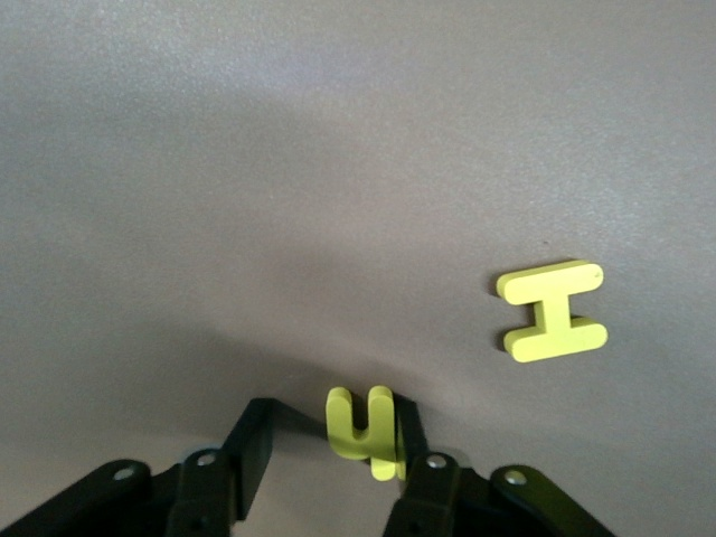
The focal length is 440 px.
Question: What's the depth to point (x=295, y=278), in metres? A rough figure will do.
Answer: 0.14

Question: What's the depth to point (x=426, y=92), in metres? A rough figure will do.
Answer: 0.13

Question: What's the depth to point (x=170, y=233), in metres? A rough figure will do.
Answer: 0.14

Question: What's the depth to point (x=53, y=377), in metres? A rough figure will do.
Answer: 0.15

